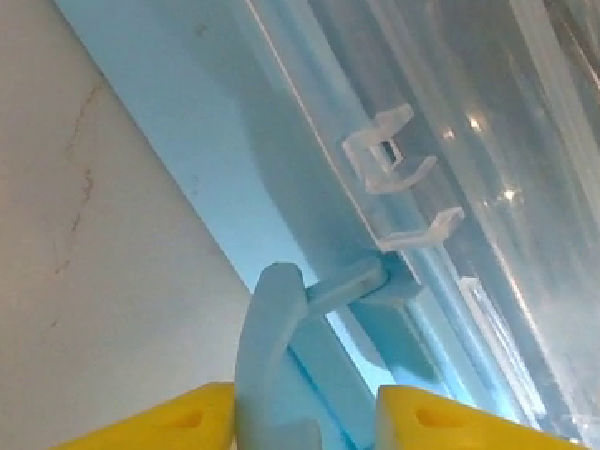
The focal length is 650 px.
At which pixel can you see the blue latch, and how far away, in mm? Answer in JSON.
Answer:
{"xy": [267, 344], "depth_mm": 98}

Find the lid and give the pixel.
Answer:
[566, 30]

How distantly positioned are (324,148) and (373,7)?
22mm

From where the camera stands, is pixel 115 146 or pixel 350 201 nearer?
pixel 350 201

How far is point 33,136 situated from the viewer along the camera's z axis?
0.446ft

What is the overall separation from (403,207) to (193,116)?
50 mm

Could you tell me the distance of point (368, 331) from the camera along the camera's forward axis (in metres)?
0.12

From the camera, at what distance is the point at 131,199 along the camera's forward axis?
150 millimetres

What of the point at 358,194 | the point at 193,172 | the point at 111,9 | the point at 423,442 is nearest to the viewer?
the point at 423,442

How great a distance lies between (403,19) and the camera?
90 millimetres

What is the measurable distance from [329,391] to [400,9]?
2.60 inches

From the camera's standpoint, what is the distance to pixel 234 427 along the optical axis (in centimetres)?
8.5

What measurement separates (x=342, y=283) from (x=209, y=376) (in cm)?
6.6

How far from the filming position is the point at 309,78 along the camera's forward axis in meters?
0.09

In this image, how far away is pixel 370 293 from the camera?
0.365ft

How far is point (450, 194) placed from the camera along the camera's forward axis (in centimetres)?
10.0

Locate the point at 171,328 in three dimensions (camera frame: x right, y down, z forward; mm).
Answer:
(-30, 24, 156)

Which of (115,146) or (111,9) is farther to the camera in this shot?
(115,146)

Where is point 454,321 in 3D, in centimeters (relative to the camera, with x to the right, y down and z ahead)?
(2.6, 1.6, 11.1)
